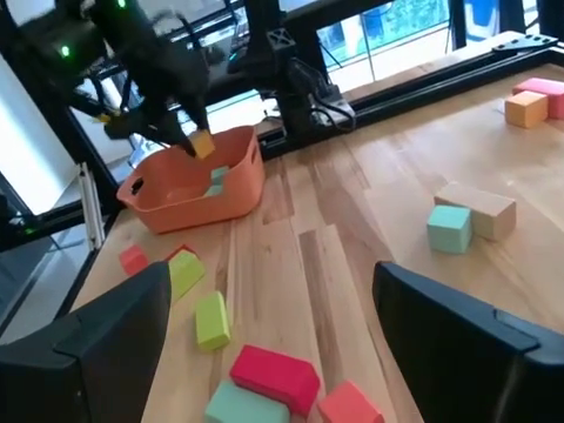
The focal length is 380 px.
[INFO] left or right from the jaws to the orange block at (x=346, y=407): Right
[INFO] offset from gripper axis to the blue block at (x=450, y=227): Right: 172 mm; down: 73 mm
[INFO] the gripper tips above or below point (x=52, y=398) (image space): Above
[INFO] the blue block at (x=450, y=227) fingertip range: 281 mm
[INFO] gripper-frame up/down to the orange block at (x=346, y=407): Down: 147 mm
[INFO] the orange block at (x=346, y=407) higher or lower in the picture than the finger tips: Lower
